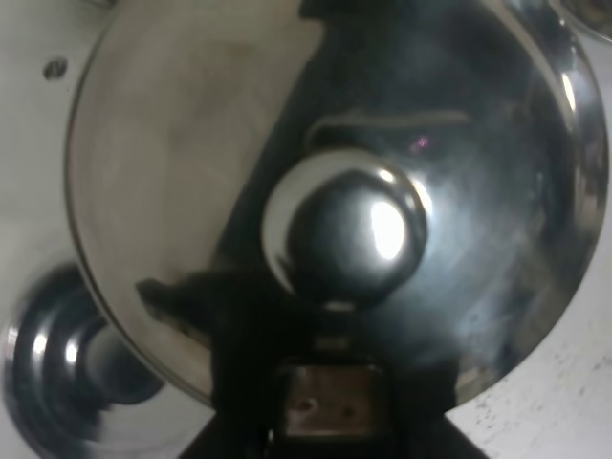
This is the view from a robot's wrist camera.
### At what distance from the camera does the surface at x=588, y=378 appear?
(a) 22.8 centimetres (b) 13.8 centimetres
a

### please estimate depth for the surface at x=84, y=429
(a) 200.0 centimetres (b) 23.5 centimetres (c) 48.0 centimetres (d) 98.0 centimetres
b

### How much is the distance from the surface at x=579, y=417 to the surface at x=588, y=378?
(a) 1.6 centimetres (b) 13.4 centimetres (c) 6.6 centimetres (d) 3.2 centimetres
a

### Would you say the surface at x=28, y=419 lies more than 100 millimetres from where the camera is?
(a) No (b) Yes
b

